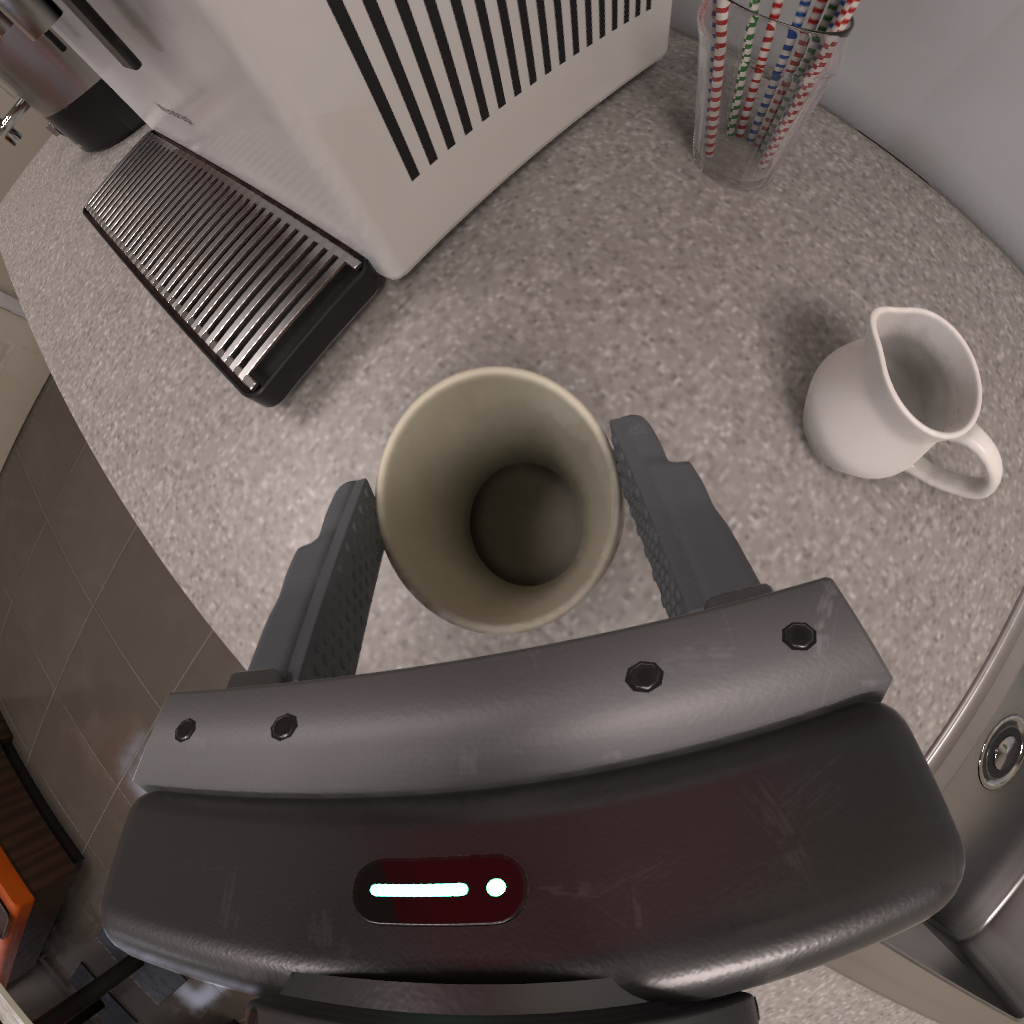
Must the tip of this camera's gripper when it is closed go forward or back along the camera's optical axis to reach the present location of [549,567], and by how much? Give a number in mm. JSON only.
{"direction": "forward", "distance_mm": 78}

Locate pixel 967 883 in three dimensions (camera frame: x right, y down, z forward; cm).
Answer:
(54.4, 44.4, 34.4)

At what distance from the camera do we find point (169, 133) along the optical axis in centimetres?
31.2

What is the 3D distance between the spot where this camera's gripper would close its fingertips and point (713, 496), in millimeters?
171

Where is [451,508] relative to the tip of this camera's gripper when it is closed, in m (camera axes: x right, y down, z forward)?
(-0.019, 0.009, 0.060)

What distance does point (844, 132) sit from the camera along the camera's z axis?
0.292 meters

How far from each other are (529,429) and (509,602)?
6.4 cm

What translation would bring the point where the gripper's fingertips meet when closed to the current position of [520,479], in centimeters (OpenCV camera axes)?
(1.0, -0.4, 8.4)

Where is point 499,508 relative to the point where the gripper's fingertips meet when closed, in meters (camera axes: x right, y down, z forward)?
(0.000, 0.009, 0.084)

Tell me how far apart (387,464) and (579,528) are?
10.5 cm

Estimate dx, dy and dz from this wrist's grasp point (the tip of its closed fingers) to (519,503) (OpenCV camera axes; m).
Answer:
(0.009, 0.007, 0.083)

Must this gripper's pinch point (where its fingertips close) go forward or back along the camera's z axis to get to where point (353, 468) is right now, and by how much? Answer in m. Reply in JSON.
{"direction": "forward", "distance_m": 0.153}

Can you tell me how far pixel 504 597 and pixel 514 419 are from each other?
0.065 m

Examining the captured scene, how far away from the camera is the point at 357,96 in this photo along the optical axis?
170mm

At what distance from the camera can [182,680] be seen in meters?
1.287

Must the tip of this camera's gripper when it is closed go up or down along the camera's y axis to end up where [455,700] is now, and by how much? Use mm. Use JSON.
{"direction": "down", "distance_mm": 35}

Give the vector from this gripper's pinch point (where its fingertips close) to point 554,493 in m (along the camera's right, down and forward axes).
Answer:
(0.025, 0.002, 0.081)

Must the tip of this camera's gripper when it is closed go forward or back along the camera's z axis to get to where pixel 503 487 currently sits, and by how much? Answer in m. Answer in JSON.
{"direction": "forward", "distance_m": 0.085}

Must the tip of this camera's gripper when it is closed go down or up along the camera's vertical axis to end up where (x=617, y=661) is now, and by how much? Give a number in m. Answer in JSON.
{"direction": "down", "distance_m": 0.029}

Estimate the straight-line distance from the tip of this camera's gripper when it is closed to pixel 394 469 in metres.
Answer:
0.031
